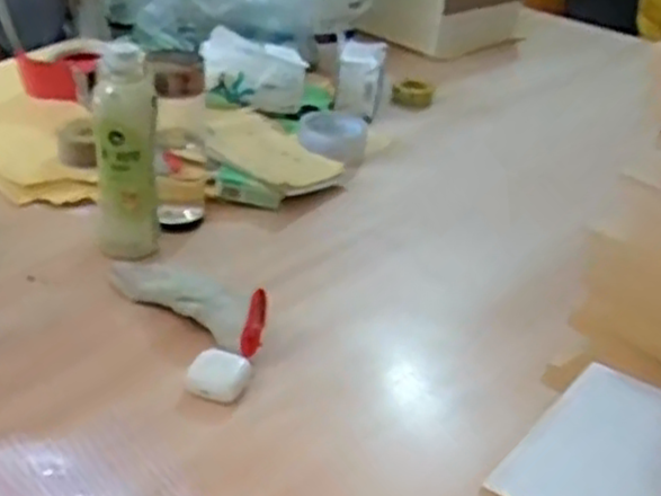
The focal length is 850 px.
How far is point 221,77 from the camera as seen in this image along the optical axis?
1.162 meters

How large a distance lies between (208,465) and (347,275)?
10.09 inches

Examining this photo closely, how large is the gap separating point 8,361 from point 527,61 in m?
1.193

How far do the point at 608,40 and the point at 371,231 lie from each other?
944 mm

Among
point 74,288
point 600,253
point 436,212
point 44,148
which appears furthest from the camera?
point 44,148

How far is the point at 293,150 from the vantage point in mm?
1075

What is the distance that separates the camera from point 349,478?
0.615 metres

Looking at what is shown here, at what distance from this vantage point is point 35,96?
3.785 ft

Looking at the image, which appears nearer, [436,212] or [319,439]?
[319,439]

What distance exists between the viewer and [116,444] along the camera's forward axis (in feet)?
2.109

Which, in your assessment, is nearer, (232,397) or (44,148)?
(232,397)

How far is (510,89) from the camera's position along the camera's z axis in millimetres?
1604

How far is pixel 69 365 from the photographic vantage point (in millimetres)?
708

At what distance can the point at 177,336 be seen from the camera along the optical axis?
0.745 metres

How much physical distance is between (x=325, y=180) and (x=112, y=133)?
29.0 cm

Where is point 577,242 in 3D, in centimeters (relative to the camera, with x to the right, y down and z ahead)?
(18.5, -0.4, 64.2)

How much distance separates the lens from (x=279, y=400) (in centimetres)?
70.2

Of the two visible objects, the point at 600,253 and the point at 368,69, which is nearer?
the point at 600,253

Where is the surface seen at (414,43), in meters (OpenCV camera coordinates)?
(0.155, -0.376, 1.560)

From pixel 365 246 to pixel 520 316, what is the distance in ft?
0.742

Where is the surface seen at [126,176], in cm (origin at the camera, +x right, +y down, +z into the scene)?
(-19.9, -7.0, 82.0)

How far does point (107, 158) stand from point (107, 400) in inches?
9.89

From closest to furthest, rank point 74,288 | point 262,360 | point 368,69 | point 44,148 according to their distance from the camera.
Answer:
1. point 262,360
2. point 74,288
3. point 44,148
4. point 368,69
